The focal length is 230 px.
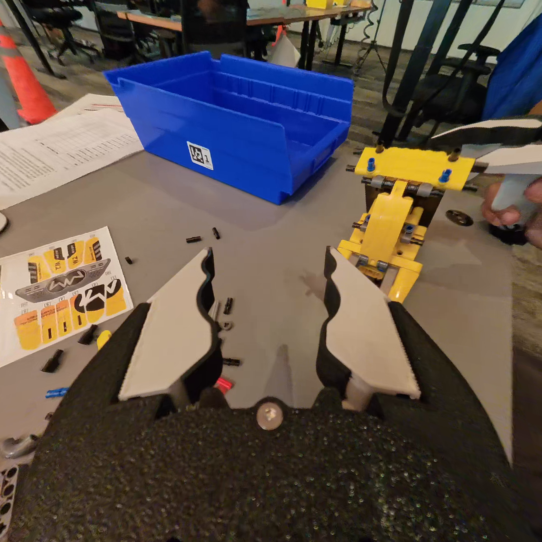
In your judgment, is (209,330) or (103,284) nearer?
(209,330)

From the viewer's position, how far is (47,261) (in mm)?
236

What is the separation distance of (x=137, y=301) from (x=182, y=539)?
0.208 meters

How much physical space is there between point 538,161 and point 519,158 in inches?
0.48

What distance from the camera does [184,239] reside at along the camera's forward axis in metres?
0.265

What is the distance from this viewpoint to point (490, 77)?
1266mm

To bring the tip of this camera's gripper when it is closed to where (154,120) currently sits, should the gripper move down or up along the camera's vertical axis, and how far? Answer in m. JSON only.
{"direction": "up", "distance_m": 0.194}

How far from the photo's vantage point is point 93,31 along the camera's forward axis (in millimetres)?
4049

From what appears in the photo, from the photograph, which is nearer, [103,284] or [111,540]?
[111,540]

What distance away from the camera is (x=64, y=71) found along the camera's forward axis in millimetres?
3054

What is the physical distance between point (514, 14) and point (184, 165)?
706.5cm

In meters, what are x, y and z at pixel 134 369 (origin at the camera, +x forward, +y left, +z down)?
(0.065, 0.039, 0.028)

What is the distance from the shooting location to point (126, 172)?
0.344 meters

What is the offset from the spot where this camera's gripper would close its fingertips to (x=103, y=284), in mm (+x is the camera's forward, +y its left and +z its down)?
(70, 164, 27)

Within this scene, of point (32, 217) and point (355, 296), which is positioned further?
point (32, 217)

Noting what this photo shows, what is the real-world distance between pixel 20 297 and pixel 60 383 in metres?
0.104

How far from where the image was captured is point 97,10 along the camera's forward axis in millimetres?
2524

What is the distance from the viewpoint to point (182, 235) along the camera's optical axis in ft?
0.881

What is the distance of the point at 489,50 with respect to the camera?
140.8 cm

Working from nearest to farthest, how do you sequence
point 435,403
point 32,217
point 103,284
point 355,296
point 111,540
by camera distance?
point 111,540, point 435,403, point 355,296, point 103,284, point 32,217

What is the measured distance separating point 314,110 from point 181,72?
0.769 feet

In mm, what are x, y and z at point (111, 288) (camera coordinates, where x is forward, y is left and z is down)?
(220, 154, 17)

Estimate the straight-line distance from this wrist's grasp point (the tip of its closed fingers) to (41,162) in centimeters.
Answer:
42.7

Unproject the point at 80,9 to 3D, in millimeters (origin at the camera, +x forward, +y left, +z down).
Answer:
(3566, 2991, -4102)

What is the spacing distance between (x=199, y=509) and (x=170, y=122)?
375mm

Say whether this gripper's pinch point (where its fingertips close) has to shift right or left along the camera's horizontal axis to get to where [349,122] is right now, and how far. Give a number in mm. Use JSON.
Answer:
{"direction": "right", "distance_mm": 126}

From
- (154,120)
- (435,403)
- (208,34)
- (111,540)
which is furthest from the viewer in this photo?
(208,34)
